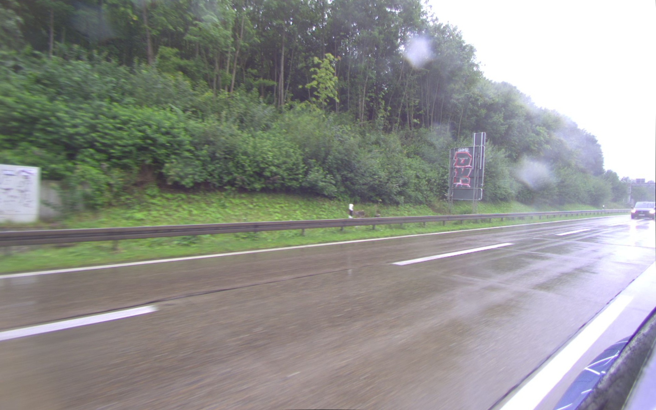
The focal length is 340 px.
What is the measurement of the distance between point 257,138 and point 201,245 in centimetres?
842

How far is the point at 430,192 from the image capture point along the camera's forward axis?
25.8 meters

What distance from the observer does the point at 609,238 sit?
47.0ft

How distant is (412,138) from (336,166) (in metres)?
13.6

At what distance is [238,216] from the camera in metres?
14.0

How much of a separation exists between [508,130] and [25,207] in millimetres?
49859

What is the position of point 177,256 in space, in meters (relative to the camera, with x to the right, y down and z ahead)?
(-3.80, 1.38, 8.81)

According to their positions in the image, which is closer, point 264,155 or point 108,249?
point 108,249

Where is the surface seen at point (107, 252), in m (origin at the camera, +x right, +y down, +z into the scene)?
(-5.40, 1.23, 8.46)

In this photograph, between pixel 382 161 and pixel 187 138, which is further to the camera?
pixel 382 161

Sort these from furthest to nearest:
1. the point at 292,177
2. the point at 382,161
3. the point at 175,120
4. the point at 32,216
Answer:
the point at 382,161
the point at 292,177
the point at 175,120
the point at 32,216

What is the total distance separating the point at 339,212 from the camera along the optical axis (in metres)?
18.4

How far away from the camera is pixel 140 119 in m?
13.4

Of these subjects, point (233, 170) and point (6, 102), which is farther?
point (233, 170)

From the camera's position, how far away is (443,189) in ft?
88.5

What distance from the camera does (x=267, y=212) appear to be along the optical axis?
606 inches

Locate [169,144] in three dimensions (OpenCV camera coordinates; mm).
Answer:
(-6417, -2285, 14108)

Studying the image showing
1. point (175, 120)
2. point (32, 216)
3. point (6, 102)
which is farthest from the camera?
point (175, 120)

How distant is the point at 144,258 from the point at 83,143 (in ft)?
22.1

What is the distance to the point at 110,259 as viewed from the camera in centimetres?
809

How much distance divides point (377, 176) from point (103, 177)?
1428 cm

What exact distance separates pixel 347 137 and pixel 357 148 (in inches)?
44.1

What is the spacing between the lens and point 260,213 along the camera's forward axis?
14928 millimetres
